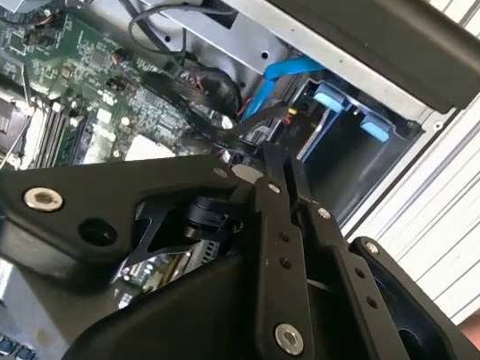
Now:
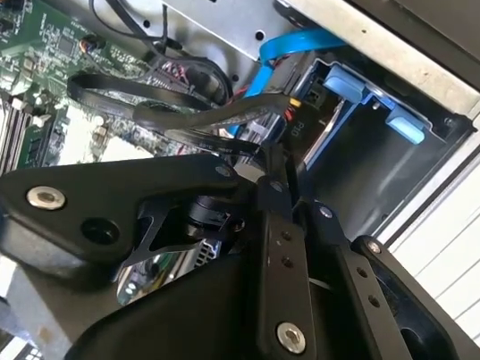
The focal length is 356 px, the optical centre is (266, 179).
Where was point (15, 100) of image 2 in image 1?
[55, 103]
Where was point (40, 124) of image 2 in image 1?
[76, 124]
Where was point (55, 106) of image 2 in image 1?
[87, 109]
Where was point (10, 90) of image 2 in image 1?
[48, 95]
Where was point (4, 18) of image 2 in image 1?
[47, 34]
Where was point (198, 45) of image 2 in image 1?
[212, 57]
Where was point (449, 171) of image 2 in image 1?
[406, 162]
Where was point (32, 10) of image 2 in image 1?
[71, 28]
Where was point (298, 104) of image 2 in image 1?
[295, 112]
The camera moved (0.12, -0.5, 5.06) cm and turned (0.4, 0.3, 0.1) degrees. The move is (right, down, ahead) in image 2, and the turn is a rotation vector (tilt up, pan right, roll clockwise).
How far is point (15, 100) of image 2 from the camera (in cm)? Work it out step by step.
In image 1: (55, 103)
Lens distortion: small
Without the rotation = (55, 103) rotated by (-0.4, -0.3, -0.1) degrees = (53, 106)
Shift in x = 53 − 15 = 38 px
Pixels from centre = 53 − 266 = -213 px
Depth = (focal length × move right − pixels from centre × move ahead) ÷ shift = (356 × 0.12 − (-213) × 5.06) ÷ 38 = (42.72 − (-1077.78)) ÷ 38 = 1120.5 ÷ 38 = 29.5 cm
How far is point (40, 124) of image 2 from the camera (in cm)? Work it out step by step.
In image 1: (76, 124)
Lens distortion: small
Without the rotation = (76, 124) rotated by (-0.4, -0.3, -0.1) degrees = (74, 127)
Shift in x = 74 − 40 = 34 px
Pixels from centre = 74 − 266 = -192 px
Depth = (focal length × move right − pixels from centre × move ahead) ÷ shift = (356 × 0.12 − (-192) × 5.06) ÷ 34 = (42.72 − (-971.52)) ÷ 34 = 1014.24 ÷ 34 = 29.8 cm
